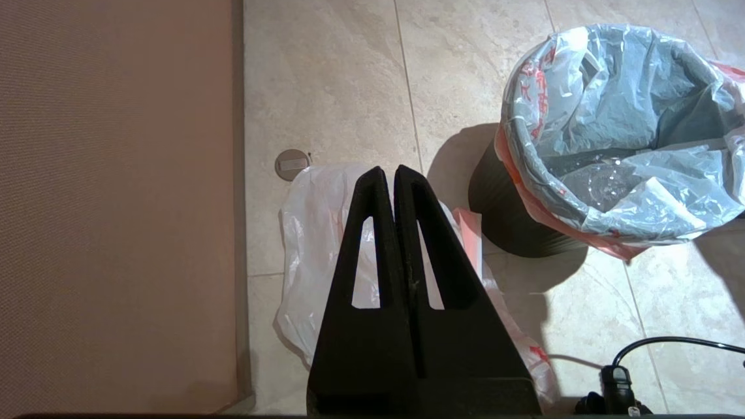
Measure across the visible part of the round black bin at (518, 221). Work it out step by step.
Actual size ≈ 17.5 cm
Opposite edges: (473, 172), (549, 255)
Size in the image = √((549 - 473)² + (255 - 172)²) = 113 px
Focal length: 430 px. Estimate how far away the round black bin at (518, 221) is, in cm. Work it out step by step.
Distance from the camera = focal length × actual size / size in the image = 430 × 17.5 / 113 = 66.6 cm
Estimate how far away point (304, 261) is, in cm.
63.6
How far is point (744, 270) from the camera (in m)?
0.688
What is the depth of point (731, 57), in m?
0.852
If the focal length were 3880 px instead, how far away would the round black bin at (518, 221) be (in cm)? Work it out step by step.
Distance from the camera = focal length × actual size / size in the image = 3880 × 17.5 / 113 = 600.9 cm
